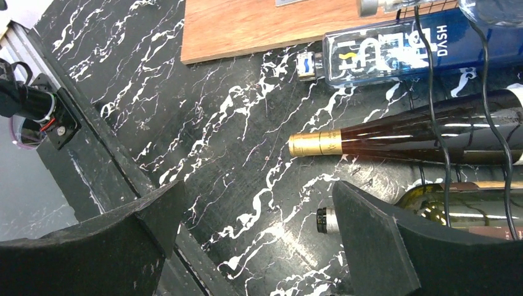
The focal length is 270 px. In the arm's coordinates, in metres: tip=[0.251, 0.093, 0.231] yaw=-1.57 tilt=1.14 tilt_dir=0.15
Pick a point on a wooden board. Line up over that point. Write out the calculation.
Wooden board: at (233, 28)
Going straight down, the gripper lands at: (311, 202)
Error right in the picture: about -0.109 m
Error up in the picture: about 0.282 m
Picture right, in the arm's axes = (cos(yaw), sin(yaw)) = (cos(-1.57), sin(-1.57)) = (0.001, -1.000)
Picture up, in the arm's axes = (-sin(yaw), cos(yaw)) = (1.000, 0.001)
Move = error right * picture right + error up * picture up = -0.109 * (0.001, -1.000) + 0.282 * (1.000, 0.001) = (0.282, 0.109) m
New position = tip + move = (0.251, 0.093) + (0.282, 0.109) = (0.533, 0.202) m
Distance to move = sqrt(0.282^2 + 0.109^2) = 0.302 m
Already lined up (within 0.02 m)? 0.302 >= 0.02, so no
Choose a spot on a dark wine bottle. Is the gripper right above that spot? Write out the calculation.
Dark wine bottle: at (396, 137)
Going straight down, the gripper lands at: (311, 202)
Error right in the picture: about 0.102 m
Error up in the picture: about 0.063 m
Picture right, in the arm's axes = (cos(yaw), sin(yaw)) = (cos(-1.57), sin(-1.57)) = (0.001, -1.000)
Picture up, in the arm's axes = (-sin(yaw), cos(yaw)) = (1.000, 0.001)
Move = error right * picture right + error up * picture up = 0.102 * (0.001, -1.000) + 0.063 * (1.000, 0.001) = (0.063, -0.102) m
New position = tip + move = (0.251, 0.093) + (0.063, -0.102) = (0.314, -0.009) m
Distance to move = sqrt(0.063^2 + (-0.102)^2) = 0.120 m
Lined up (within 0.02 m)? 0.120 >= 0.02, so no
